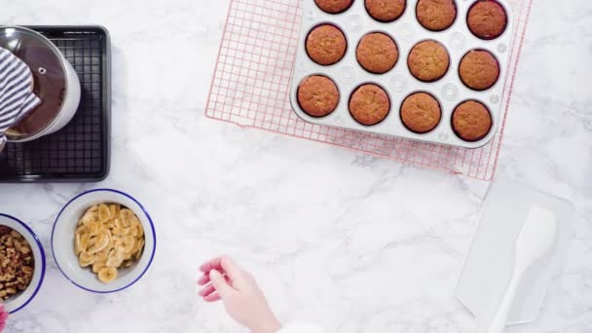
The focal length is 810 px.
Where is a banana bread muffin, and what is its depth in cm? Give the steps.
Pixel: (369, 104)
Opposite edges: (355, 119), (384, 90)
Size in pixels = √((384 - 355)² + (119 - 90)²) = 41 px
Physical size ≈ 6.3 cm
Distance = focal length × physical size / size in pixels = 810 × 6.3 / 41 = 124.5 cm
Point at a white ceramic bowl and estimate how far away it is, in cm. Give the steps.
Pixel: (68, 241)
Opposite edges: (61, 210), (141, 277)
Size in pixels = √((141 - 61)² + (277 - 210)²) = 104 px
Physical size ≈ 15.9 cm
Distance = focal length × physical size / size in pixels = 810 × 15.9 / 104 = 123.8 cm
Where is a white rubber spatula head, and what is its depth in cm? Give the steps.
Pixel: (536, 237)
Opposite edges: (522, 268), (547, 210)
Size in pixels = √((547 - 522)² + (268 - 210)²) = 63 px
Physical size ≈ 10.0 cm
Distance = focal length × physical size / size in pixels = 810 × 10.0 / 63 = 128.6 cm
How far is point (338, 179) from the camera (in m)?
1.336
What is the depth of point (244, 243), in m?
1.330
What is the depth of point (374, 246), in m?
1.335
